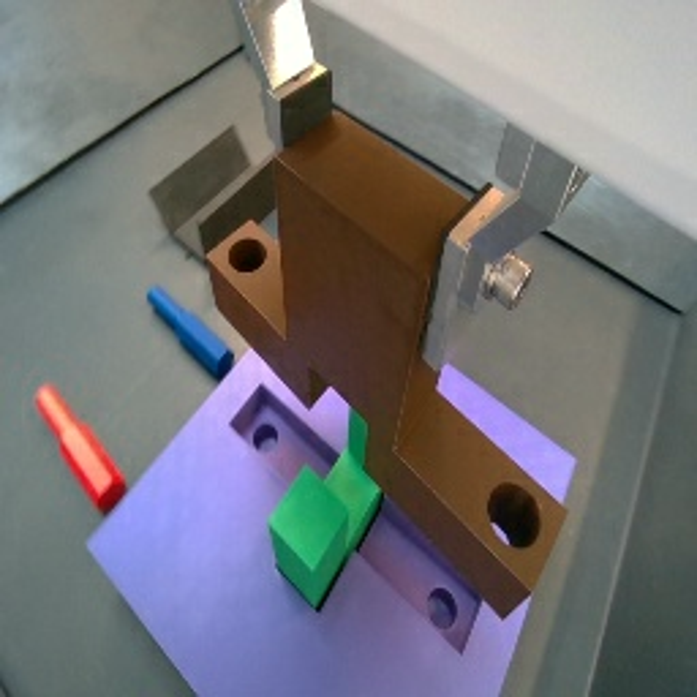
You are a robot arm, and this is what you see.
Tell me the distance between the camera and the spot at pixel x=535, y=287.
Its depth is about 44.1 centimeters.
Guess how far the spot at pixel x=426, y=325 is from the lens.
I'd say 13.5 centimeters.
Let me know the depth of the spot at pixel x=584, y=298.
The depth is 43.7 centimeters.
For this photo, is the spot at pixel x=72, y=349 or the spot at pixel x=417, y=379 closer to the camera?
The spot at pixel x=417, y=379 is nearer the lens.
